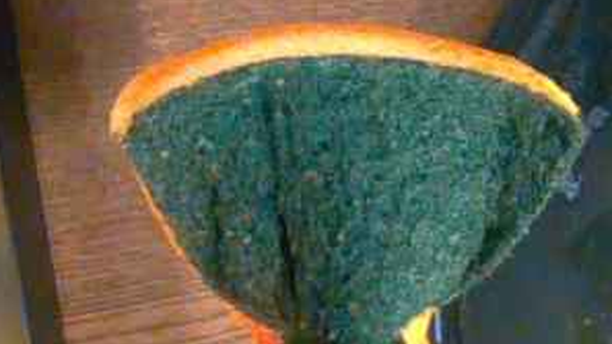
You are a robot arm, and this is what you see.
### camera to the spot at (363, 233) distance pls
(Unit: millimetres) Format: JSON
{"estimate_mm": 76}

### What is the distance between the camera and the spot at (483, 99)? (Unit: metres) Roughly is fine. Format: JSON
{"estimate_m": 0.08}

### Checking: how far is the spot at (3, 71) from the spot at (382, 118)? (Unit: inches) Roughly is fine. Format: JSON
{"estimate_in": 7}

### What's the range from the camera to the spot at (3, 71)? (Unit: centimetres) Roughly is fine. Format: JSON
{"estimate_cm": 22}

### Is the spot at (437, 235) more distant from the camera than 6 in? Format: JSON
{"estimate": false}

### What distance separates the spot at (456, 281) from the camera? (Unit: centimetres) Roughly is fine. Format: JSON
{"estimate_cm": 8}

